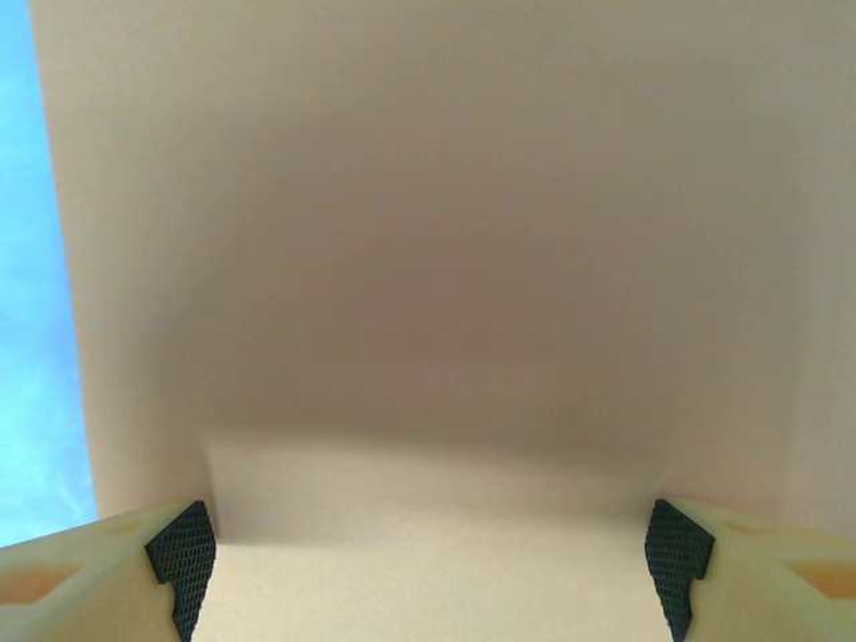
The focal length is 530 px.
What vertical correction in the tool frame aligns the tool tip with the sheet at column 428, row 241? In inches, please. Just the number. Use signs: + is up. -> 1.9
How far does the hand need to go straight ahead to be even with the sheet at column 428, row 241? In inches, please. Just the number. -> 0.4
